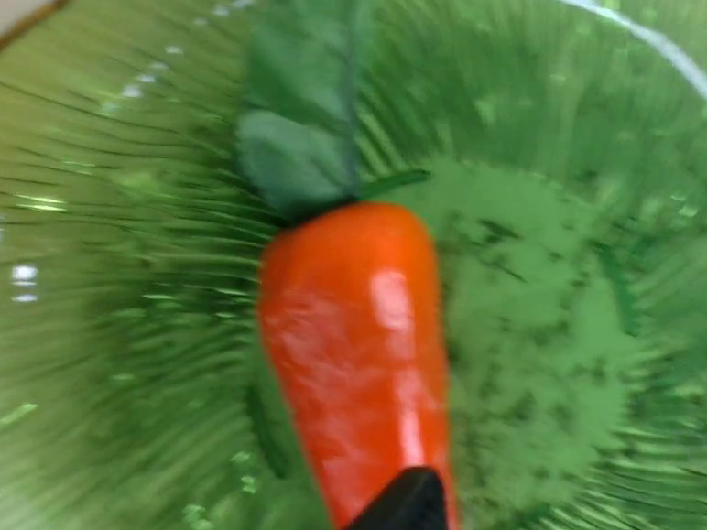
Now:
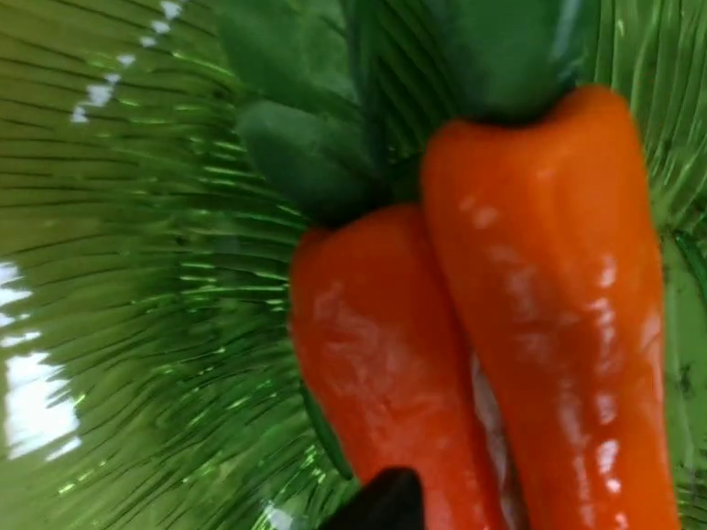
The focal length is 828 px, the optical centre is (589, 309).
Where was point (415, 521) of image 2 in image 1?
on the gripper
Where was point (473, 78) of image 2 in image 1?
moved
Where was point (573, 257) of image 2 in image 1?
moved
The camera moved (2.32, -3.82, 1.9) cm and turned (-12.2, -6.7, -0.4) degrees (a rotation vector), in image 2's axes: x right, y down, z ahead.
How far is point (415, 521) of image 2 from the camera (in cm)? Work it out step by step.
Match in image 1: it moves with the camera, so can't triangulate
Depth by eye ~ 11.2 cm
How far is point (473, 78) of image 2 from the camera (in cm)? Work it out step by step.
Match in image 1: it moved, so can't triangulate
Depth by eye ~ 14.3 cm
